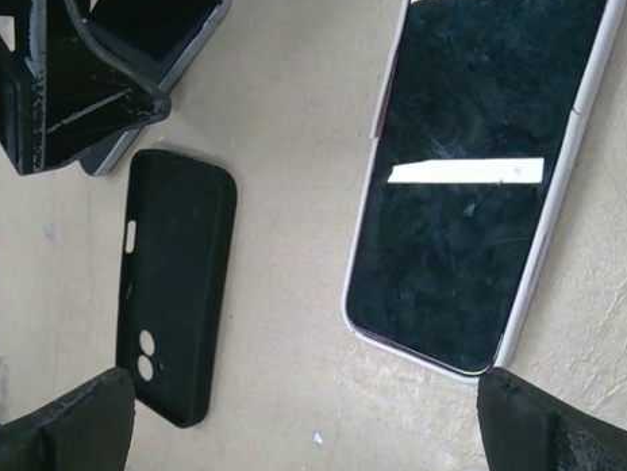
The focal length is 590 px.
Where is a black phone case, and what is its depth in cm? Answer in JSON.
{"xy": [180, 191], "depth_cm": 31.6}
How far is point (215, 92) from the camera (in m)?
0.294
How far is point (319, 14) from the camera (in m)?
0.250
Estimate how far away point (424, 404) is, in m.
0.253
